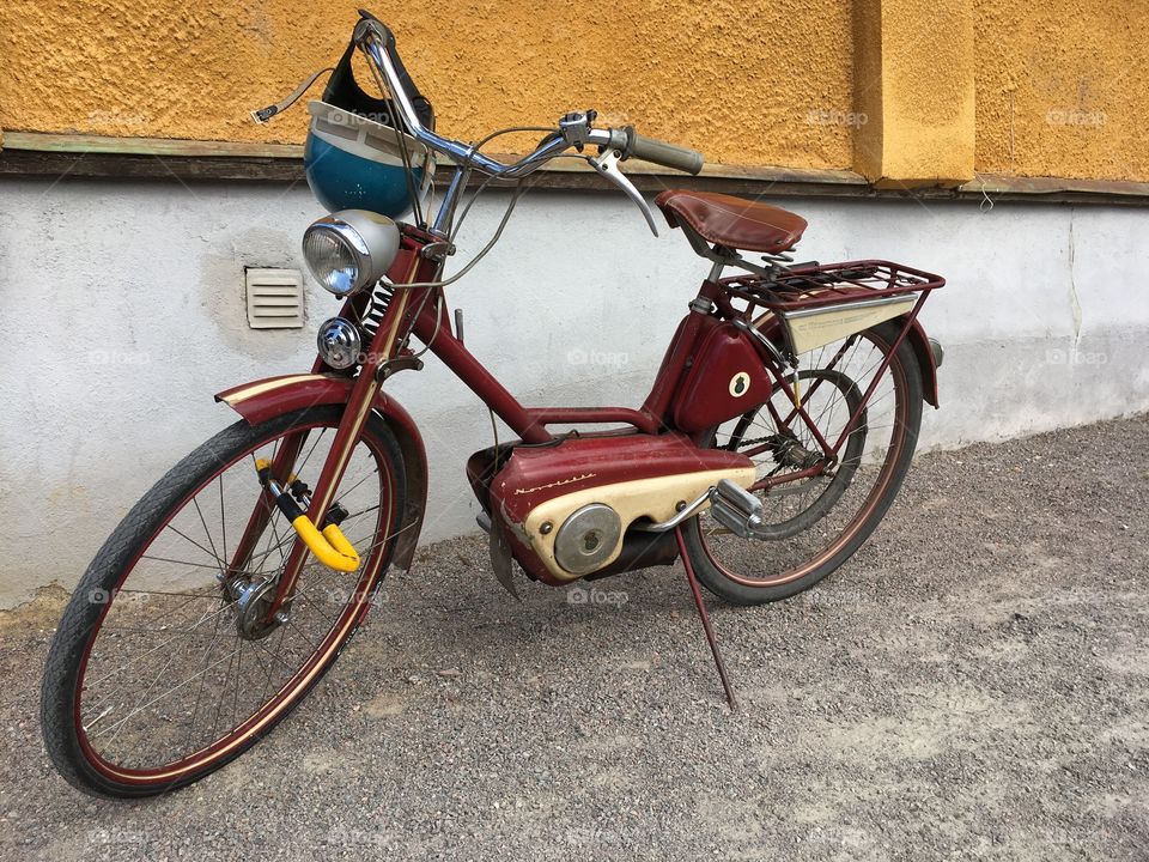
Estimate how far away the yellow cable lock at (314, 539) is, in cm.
209.6
